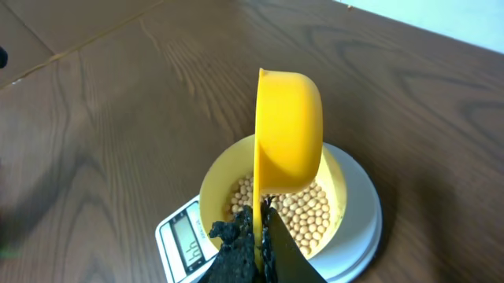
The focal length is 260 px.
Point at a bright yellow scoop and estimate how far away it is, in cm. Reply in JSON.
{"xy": [287, 129], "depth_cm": 10.0}
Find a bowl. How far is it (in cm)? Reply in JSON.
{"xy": [216, 185], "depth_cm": 23.7}
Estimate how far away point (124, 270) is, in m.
0.28
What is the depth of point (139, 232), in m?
0.31
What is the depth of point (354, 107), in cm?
33.8
